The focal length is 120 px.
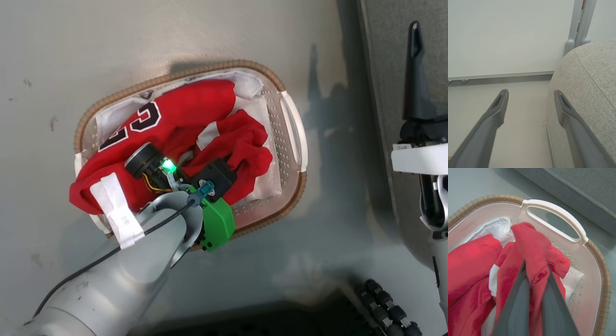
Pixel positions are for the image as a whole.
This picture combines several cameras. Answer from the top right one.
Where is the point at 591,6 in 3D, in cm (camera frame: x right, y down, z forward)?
(22.0, -28.8, 43.9)

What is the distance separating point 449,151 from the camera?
0.394 meters

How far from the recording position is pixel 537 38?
500 millimetres

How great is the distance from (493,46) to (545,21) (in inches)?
9.51

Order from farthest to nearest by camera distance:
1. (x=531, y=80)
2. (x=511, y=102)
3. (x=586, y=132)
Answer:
1. (x=531, y=80)
2. (x=511, y=102)
3. (x=586, y=132)

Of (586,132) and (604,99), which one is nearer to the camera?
(586,132)

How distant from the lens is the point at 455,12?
1.364 ft

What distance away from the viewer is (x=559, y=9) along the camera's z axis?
1.437 feet

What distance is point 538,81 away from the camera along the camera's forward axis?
0.687m

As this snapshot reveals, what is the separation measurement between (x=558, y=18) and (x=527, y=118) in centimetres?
42.7

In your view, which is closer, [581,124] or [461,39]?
[581,124]

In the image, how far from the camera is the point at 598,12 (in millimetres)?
453

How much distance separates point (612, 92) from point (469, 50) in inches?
21.91

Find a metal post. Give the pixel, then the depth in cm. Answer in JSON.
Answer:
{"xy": [582, 24], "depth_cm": 47.7}

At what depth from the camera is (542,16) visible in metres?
0.449

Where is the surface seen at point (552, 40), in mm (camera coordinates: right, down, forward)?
(86, -189, 508)

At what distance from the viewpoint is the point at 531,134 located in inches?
17.58

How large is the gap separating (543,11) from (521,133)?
478mm
